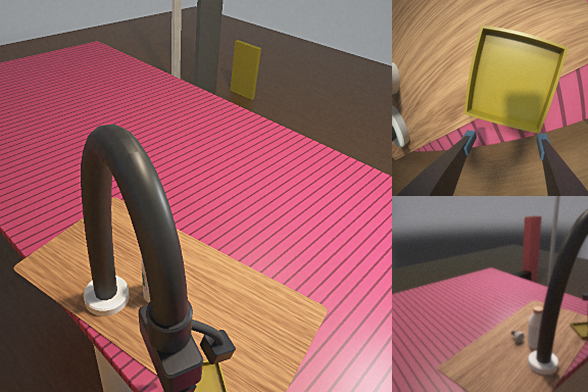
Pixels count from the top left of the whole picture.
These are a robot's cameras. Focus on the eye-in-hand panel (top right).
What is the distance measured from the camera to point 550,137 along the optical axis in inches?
20.22

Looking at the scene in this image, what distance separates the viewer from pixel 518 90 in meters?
0.12

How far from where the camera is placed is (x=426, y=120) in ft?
0.56

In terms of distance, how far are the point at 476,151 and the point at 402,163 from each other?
838mm

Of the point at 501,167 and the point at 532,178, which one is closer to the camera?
the point at 532,178

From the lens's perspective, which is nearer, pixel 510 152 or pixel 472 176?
pixel 472 176

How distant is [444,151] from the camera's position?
80.3 cm

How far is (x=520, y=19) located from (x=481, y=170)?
1.906 feet

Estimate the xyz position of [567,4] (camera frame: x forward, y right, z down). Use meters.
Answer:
(0.080, 0.074, -0.104)

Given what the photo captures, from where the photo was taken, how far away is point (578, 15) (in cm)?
7.9

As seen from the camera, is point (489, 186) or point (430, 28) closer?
point (430, 28)

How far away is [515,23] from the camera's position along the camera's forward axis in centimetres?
10.2

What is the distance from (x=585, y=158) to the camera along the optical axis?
11.52 inches

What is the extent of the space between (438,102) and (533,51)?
0.433 ft

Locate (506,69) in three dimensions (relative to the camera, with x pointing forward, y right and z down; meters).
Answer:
(0.116, 0.016, -0.028)

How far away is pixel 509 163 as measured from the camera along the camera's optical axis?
0.47m

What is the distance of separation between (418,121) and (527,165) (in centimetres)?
42.9

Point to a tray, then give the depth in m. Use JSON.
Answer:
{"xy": [513, 78], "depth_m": 0.116}
